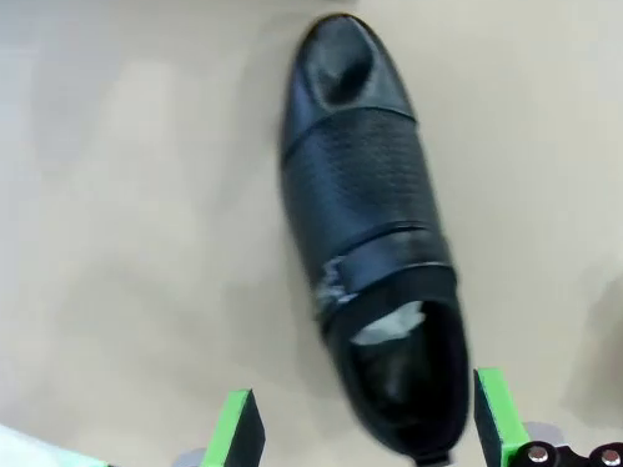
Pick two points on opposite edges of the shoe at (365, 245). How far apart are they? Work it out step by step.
Physical size ≈ 7.9 cm
Endpoints: (303, 262), (439, 226)
Size in the image = √((439 − 303)² + (262 − 226)²) = 141 px
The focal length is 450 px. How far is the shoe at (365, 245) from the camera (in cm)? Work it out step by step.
Distance from the camera = focal length × physical size ÷ size in the image = 450 × 7.9 ÷ 141 = 25.2 cm
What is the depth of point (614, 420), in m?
0.378
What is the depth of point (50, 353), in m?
0.291
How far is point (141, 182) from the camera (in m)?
0.276
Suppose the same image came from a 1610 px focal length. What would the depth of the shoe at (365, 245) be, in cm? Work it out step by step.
Distance from the camera = focal length × physical size ÷ size in the image = 1610 × 7.9 ÷ 141 = 90.2 cm
